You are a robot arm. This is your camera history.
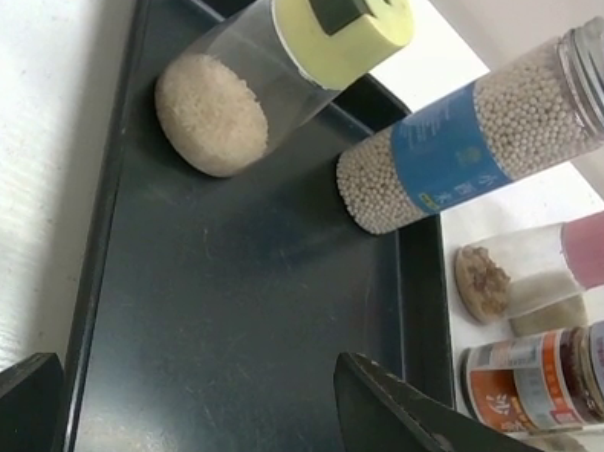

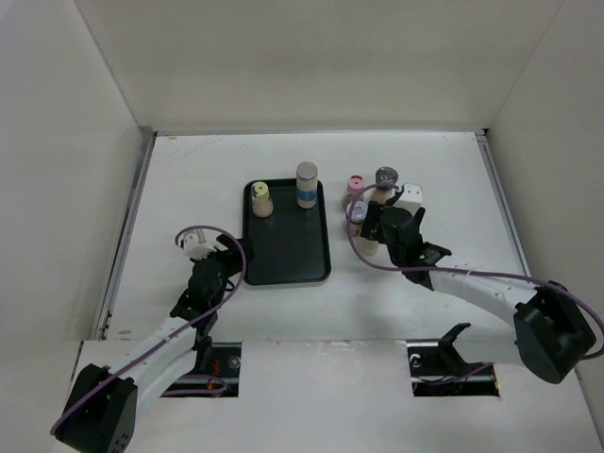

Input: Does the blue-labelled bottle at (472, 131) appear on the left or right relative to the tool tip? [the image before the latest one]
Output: From what I can see, right.
